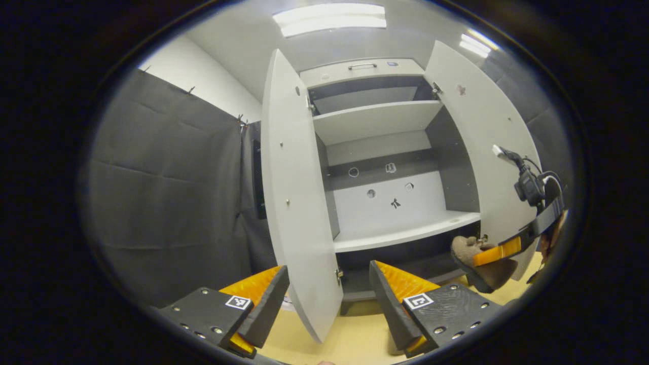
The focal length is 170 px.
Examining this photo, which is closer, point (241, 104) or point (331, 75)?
point (331, 75)

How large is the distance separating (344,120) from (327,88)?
20.4 cm

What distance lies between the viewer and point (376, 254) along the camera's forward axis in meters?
0.58

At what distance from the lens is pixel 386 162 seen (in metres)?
0.68

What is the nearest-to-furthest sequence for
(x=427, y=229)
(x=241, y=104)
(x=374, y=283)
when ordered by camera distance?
(x=374, y=283) → (x=427, y=229) → (x=241, y=104)

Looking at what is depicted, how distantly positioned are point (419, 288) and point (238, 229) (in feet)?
3.83

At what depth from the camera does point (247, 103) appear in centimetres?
200.4

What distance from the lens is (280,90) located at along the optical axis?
0.30 m

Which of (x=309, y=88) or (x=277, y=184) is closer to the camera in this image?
(x=277, y=184)

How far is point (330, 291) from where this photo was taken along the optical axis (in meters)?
0.32

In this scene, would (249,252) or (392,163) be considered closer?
(392,163)

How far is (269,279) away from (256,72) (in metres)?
2.73

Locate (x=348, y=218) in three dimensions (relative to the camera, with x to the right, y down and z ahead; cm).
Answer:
(10.8, 16.3, 68.1)

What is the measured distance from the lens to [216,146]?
1.01 m

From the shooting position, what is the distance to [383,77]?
48.7 cm

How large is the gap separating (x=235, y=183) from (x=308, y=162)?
96.6 centimetres

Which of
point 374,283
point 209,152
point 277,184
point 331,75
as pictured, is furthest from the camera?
point 209,152

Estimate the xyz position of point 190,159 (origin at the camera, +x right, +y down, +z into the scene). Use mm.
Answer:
(-842, -181, 764)

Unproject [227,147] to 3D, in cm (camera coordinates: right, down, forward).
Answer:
(-78.1, -34.8, 112.0)

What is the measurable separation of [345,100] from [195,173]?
99.2cm

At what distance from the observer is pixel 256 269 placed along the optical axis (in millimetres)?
972

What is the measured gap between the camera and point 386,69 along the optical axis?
0.47m

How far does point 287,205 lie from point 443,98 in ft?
2.12
